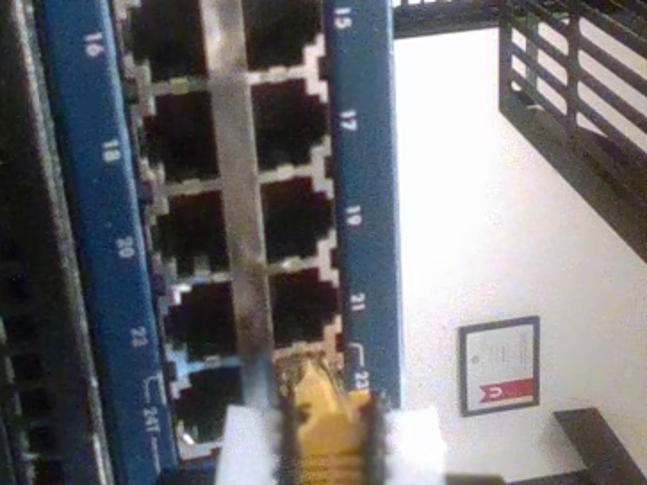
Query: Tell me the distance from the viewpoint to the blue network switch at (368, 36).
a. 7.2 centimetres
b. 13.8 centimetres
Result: b. 13.8 centimetres
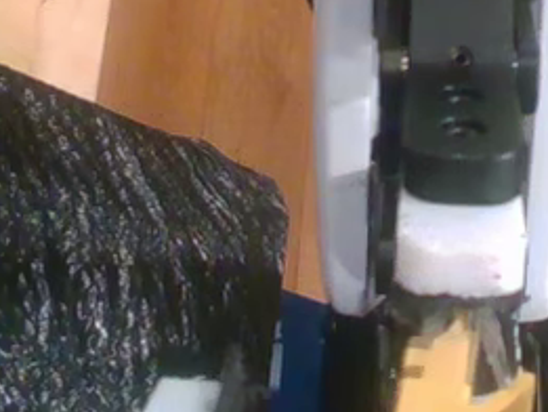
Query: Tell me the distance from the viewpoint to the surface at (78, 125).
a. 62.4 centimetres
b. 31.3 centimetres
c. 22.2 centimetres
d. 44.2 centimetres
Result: a. 62.4 centimetres
